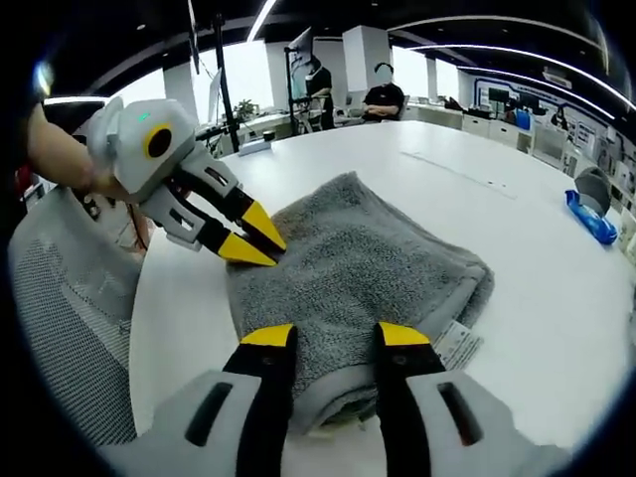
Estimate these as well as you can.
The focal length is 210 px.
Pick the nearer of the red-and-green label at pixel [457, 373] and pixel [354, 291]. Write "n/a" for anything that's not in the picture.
n/a
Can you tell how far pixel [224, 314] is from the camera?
Roughly 15.6 cm
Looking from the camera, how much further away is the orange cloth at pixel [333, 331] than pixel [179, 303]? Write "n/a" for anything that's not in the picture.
n/a
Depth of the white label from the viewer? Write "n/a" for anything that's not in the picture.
Roughly 9.6 cm
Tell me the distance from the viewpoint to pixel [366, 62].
Roughly 314.1 cm
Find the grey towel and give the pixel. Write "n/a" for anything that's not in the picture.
[368, 259]
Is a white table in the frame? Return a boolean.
True
